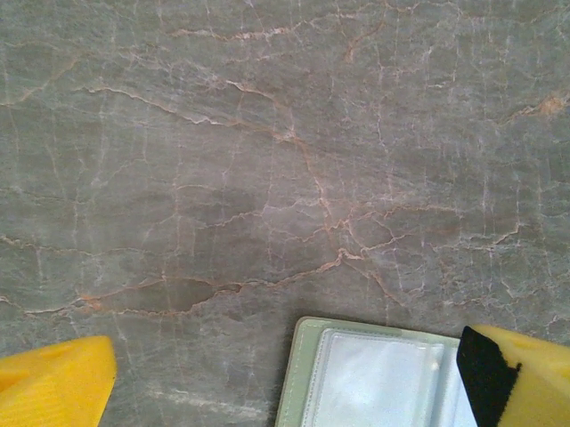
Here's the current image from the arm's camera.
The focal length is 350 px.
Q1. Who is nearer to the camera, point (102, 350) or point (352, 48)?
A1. point (102, 350)

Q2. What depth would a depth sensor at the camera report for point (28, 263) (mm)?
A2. roughly 158 mm

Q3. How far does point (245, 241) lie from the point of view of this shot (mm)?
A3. roughly 174 mm

